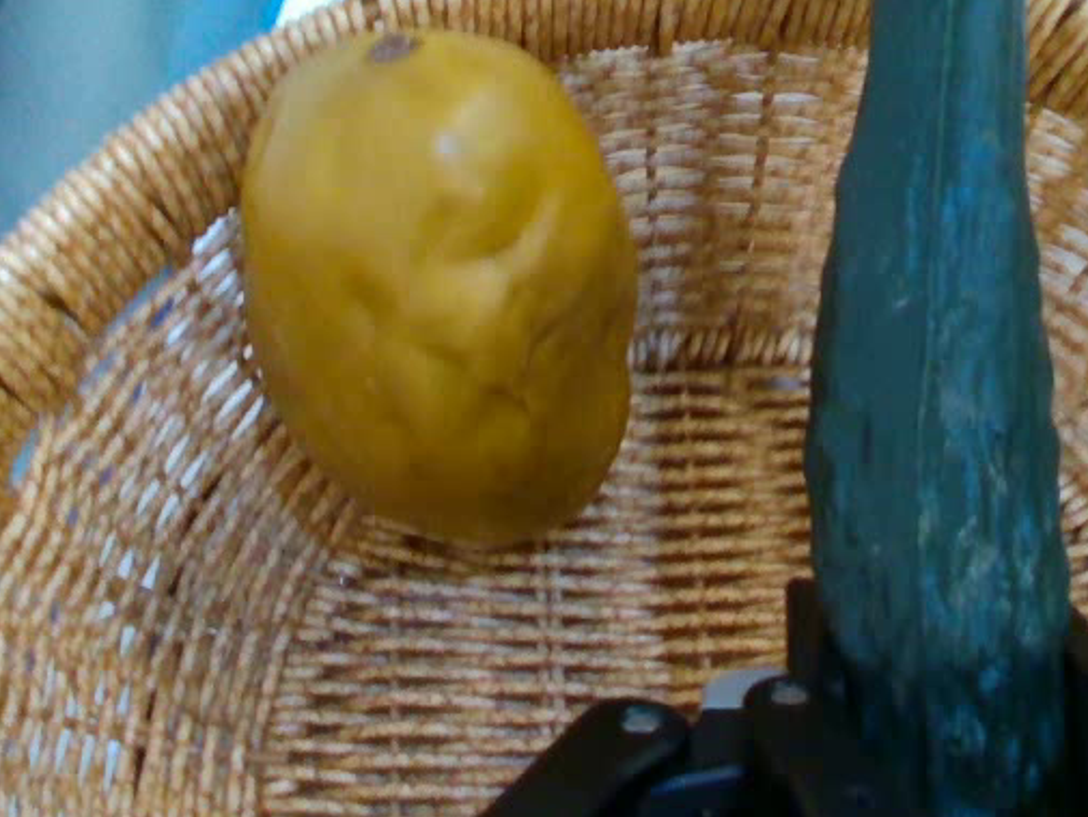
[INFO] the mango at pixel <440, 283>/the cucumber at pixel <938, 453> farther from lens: The mango.
